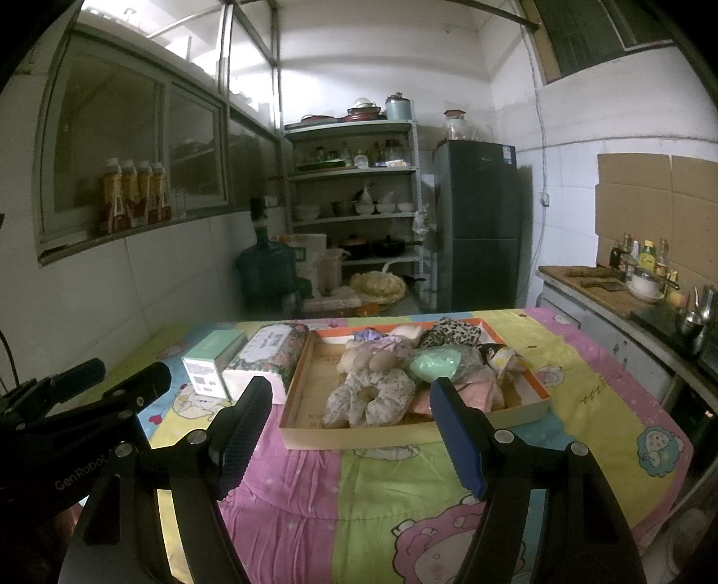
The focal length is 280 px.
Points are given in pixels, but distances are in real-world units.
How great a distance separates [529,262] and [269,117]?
2423 millimetres

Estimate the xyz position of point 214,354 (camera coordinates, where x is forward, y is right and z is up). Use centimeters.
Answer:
(33.2, -18.5, -6.3)

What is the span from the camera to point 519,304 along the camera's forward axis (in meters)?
2.108

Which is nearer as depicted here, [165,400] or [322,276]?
[165,400]

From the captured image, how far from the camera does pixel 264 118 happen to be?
166.6 centimetres

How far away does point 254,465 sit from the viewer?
0.787ft

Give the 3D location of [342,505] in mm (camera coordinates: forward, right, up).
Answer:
(196, -10, -172)

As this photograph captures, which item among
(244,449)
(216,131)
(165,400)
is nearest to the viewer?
(244,449)

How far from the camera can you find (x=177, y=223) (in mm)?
689

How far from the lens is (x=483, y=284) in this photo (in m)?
1.973

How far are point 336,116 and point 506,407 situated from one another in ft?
8.176

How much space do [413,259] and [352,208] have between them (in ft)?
2.033

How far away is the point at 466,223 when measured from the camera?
1.787 metres

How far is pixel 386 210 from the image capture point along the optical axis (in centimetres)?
196.9

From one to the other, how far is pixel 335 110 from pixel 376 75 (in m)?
0.532

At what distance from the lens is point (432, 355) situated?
11.52 inches

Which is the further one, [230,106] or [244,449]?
[230,106]
